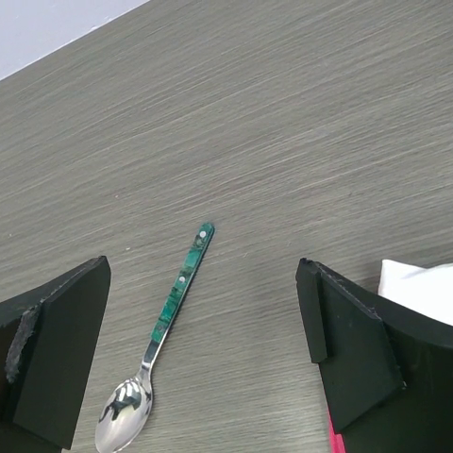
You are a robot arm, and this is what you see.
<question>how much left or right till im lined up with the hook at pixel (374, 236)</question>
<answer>not in frame</answer>
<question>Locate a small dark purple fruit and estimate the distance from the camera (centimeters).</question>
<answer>small dark purple fruit not found</answer>
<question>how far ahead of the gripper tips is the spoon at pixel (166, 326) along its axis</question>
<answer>5.8 cm</answer>
